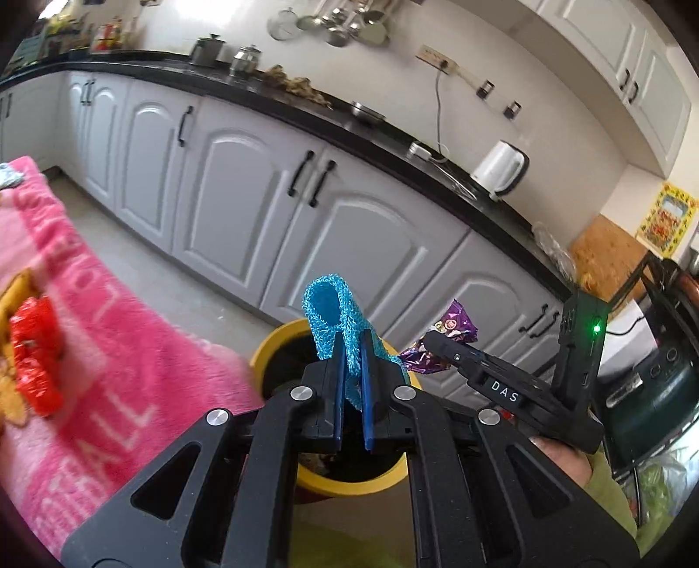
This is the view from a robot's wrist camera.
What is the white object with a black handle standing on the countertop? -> It is an electric kettle.
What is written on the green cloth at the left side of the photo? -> The cloth on the left is pink, not green, and only parts of its lettering can be read.
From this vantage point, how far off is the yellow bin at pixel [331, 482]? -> Roughly 23.8 cm from the viewpoint.
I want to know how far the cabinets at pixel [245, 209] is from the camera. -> 69.9 cm.
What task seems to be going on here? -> Putting trash in a bin
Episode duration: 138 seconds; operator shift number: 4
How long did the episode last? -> 138 seconds
